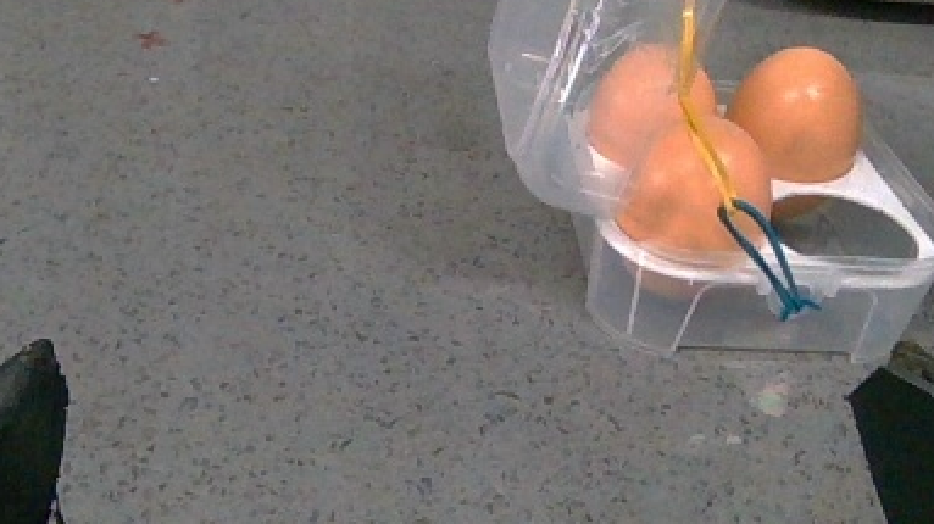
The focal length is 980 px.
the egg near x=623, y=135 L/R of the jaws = right
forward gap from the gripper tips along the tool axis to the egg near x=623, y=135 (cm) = 14.9
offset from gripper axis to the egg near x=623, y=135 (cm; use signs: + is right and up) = (5.7, -5.0)
